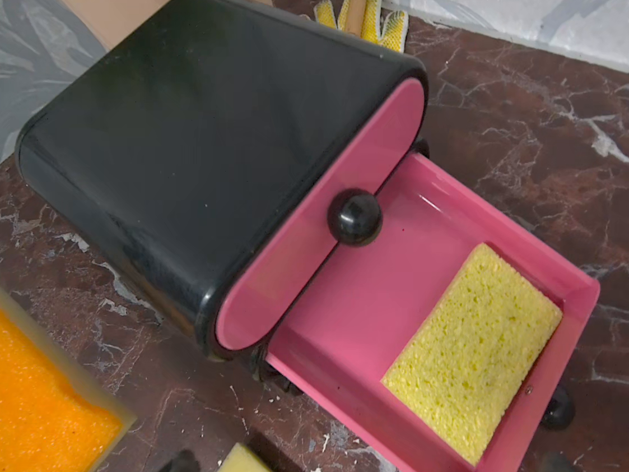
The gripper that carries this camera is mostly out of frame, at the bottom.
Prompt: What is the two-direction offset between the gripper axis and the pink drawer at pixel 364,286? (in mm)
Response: left 2 and down 58

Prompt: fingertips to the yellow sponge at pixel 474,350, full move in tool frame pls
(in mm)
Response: right 74, down 85 and forward 144

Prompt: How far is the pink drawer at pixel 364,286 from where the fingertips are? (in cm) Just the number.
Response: 18.6

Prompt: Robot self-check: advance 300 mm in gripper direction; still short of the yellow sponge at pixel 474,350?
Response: no

